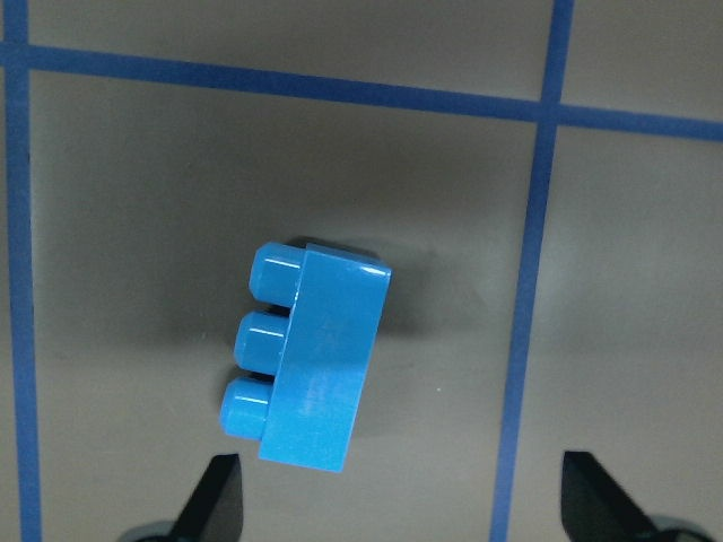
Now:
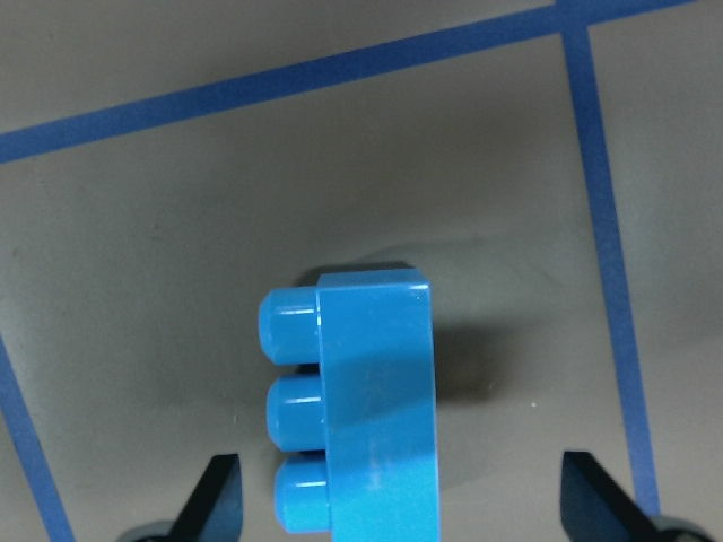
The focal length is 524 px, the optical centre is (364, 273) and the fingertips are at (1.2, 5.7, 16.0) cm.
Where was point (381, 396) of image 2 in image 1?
[331, 345]
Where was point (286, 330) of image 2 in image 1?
[273, 275]
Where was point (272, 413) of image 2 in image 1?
[242, 336]
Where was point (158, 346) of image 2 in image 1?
[160, 259]
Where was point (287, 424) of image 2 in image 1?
[251, 347]
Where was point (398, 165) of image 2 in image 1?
[391, 178]
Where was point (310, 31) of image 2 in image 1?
[357, 58]
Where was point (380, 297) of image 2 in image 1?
[352, 270]
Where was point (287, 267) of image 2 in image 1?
[282, 229]
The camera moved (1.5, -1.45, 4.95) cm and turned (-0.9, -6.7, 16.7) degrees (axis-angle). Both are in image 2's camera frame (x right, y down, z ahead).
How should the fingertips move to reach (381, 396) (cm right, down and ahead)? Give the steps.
Match in image 1: (331, 345)
Lens distortion: small
Corrected for the turn = (331, 345) rotated by (0.9, 6.7, -16.7) degrees = (412, 334)
Shift in y = 334 - 396 = -62 px
Pixels from centre = 334 - 273 = 61 px
Depth = (focal length · move down - pixels from centre · move ahead) / shift = (524 · (-1.45) - 61 · 4.95) / (-62) = (-759.8 - 301.95) / (-62) = -1061.75 / (-62) = 17.1 cm
Right of the camera = (x - centre x) · depth / focal length = (381 - 364) · 17.1 / 524 = 0.6 cm
Down from the camera = (y - centre y) · depth / focal length = (396 - 273) · 17.1 / 524 = 4.0 cm
Offset = (right, down, depth) - fingertips = (0.6, 4.0, 17.1) - (1.2, 5.7, 16.0) = (-0.6, -1.7, 1.1) cm
Between the fingers? maybe
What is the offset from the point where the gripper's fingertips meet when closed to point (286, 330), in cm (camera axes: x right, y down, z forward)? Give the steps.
Match in image 1: (273, 275)
Lens distortion: small
Corrected for the turn = (273, 275) rotated by (0.9, 6.7, -16.7) degrees = (337, 284)
Shift in x = 337 - 286 = 51 px
Pixels from centre = 337 - 364 = -27 px
Depth = (focal length · move right - pixels from centre · move ahead) / shift = (524 · 1.5 - (-27) · 4.95) / 51 = (786 - (-133.65)) / 51 = 919.65 / 51 = 18.0 cm
Right of the camera = (x - centre x) · depth / focal length = (286 - 364) · 18.0 / 524 = -2.7 cm
Down from the camera = (y - centre y) · depth / focal length = (330 - 273) · 18.0 / 524 = 2.0 cm
Offset = (right, down, depth) - fingertips = (-2.7, 2.0, 18.0) - (1.2, 5.7, 16.0) = (-3.9, -3.7, 2.0) cm
Between the fingers? no
